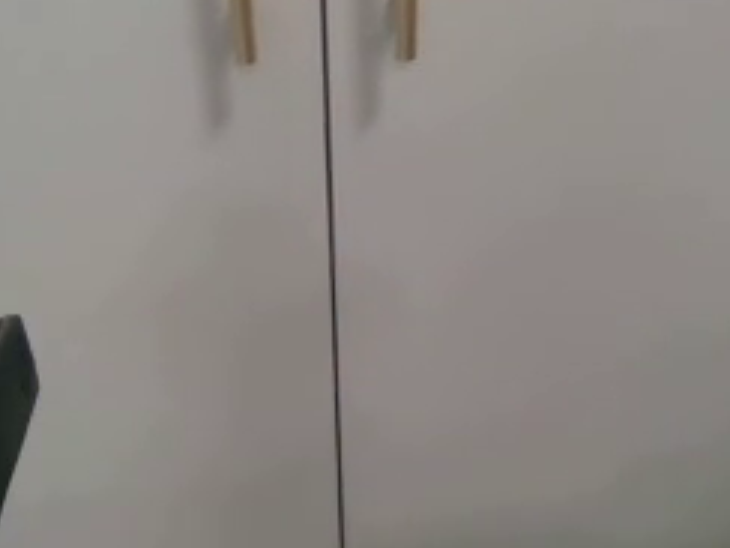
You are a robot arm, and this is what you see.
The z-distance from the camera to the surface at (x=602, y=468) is 71.1 cm.
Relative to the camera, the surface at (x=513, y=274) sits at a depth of 61.9 cm.
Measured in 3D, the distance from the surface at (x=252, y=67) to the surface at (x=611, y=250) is 24.5 cm.
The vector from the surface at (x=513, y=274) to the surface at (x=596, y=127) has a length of 10.4 cm.
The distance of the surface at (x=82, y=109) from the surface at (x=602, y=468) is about 43.7 cm.
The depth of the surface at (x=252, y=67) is 54.0 cm.
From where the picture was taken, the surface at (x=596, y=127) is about 56.8 cm away.
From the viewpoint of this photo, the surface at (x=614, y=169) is 58.3 cm away.
